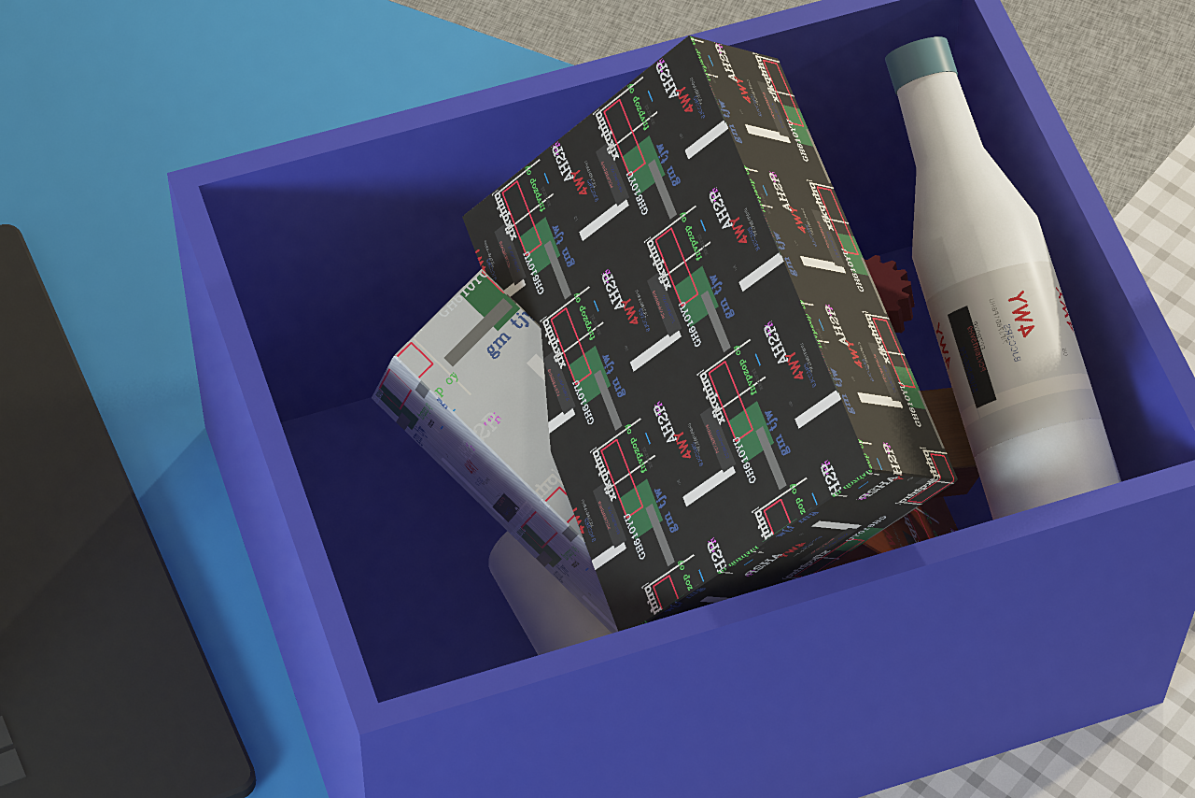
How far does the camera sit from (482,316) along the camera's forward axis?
1.527 meters

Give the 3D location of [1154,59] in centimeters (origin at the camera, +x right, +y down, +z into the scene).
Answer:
(50.0, -30.4, 307.7)

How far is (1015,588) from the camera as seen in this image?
59.39 inches

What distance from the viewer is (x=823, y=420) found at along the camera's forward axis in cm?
142.3

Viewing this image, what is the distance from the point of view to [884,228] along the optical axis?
1.788 meters

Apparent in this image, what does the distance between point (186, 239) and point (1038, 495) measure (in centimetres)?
40.1

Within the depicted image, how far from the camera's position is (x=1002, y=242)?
60.66 inches

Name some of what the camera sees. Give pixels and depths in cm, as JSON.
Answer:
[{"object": "box", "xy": [708, 339], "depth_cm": 146.7}]

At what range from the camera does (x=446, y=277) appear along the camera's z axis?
168.8 centimetres

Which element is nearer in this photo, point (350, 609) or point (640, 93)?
point (640, 93)

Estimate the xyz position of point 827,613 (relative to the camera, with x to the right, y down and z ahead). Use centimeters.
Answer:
(9.8, 9.2, 146.6)

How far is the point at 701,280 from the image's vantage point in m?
1.472

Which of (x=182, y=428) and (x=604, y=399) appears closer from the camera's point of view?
(x=604, y=399)

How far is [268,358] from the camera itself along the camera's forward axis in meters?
1.694

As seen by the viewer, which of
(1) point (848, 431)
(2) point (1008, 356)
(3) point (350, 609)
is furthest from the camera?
(3) point (350, 609)

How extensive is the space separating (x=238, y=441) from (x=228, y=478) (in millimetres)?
116

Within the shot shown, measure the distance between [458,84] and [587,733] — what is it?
0.502 meters

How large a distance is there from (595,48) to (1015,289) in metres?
1.570
